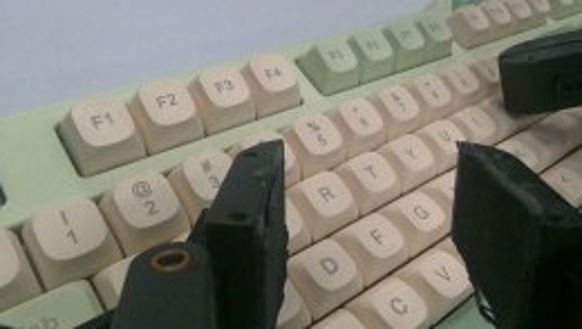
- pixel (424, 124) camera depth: 179 mm
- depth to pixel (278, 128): 160 mm
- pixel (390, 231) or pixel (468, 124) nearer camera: Pixel (390, 231)
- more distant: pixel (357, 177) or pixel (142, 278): Pixel (357, 177)
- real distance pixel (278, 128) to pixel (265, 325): 93 mm
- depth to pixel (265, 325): 75 mm
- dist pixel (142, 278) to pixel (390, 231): 88 mm
